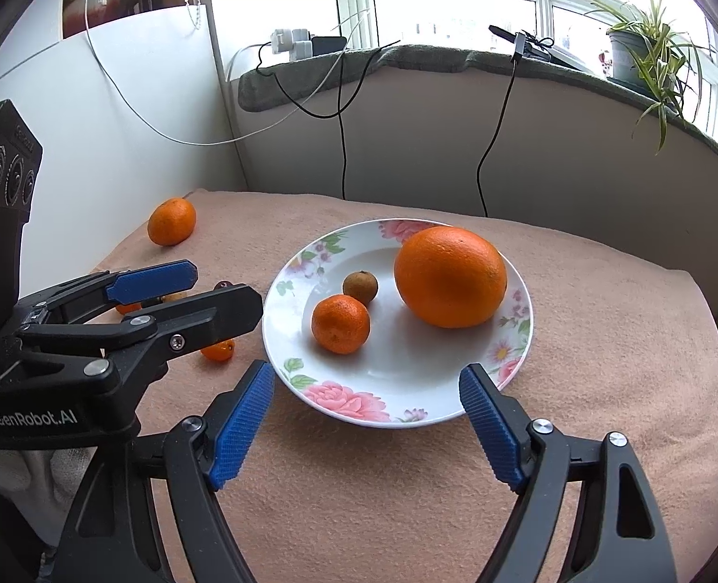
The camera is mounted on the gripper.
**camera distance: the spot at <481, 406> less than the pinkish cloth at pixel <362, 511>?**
Yes.

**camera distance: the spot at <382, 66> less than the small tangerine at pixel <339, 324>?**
No.

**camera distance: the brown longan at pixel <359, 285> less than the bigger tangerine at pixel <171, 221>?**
Yes.

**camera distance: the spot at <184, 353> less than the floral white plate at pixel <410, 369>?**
Yes.

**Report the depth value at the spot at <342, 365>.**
180 mm.

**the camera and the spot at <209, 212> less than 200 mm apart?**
No.

